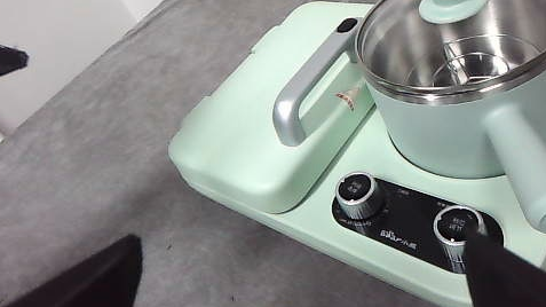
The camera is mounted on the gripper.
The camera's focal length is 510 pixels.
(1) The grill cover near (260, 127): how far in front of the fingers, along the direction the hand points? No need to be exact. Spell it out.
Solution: Thirty-four centimetres
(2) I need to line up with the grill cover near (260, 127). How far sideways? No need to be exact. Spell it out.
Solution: Left four centimetres
